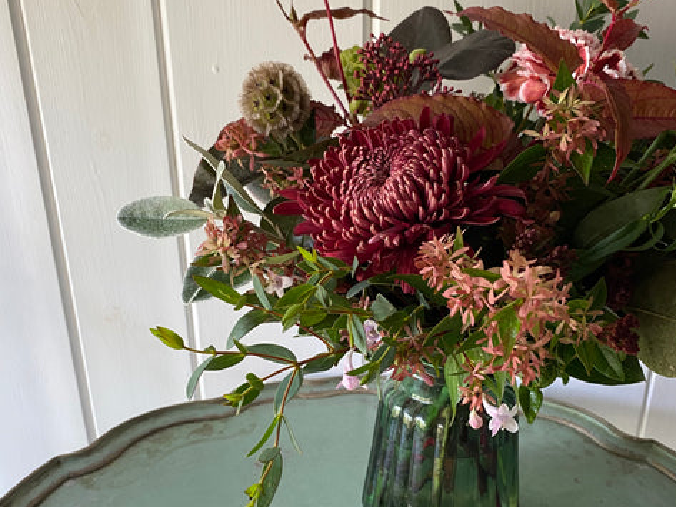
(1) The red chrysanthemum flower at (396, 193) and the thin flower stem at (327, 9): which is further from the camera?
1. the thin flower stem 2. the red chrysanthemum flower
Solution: 1
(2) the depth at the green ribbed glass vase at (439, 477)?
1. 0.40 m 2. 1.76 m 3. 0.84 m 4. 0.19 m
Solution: 3
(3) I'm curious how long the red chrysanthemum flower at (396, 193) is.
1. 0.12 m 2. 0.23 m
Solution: 1
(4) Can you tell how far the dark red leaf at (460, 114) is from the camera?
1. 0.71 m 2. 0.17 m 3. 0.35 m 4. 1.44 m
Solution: 1
